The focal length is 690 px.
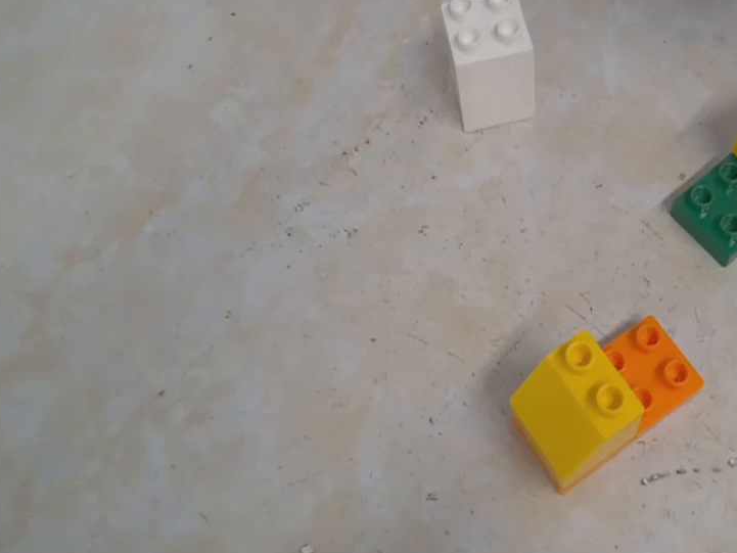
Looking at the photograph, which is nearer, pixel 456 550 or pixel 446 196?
pixel 456 550

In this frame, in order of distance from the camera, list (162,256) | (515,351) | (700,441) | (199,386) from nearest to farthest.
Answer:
1. (700,441)
2. (515,351)
3. (199,386)
4. (162,256)

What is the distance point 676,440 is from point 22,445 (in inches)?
9.20

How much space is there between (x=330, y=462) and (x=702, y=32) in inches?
9.36

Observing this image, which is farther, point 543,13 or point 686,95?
point 543,13

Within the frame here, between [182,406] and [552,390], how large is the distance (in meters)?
0.138

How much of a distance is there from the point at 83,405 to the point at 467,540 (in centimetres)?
14.9

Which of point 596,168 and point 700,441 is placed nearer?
point 700,441

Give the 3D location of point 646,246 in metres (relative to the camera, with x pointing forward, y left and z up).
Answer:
(0.256, -0.111, 0.011)

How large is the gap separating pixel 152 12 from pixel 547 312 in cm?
23.3

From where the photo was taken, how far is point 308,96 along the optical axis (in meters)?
0.318

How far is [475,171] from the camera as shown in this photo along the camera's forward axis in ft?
0.937

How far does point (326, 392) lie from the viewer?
0.259 meters

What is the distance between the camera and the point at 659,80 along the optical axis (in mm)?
286

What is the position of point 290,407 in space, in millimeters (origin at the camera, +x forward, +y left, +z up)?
(259, 25, -45)

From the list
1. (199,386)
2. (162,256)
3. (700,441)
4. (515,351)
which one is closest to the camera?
(700,441)

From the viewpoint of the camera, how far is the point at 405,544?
230 mm

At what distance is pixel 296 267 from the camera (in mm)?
283

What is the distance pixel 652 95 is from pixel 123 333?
23.4 centimetres

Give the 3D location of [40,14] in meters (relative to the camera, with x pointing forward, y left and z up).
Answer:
(0.368, 0.147, 0.114)

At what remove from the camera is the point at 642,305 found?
0.246m

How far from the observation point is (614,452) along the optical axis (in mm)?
218

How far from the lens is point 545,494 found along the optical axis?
0.227 metres
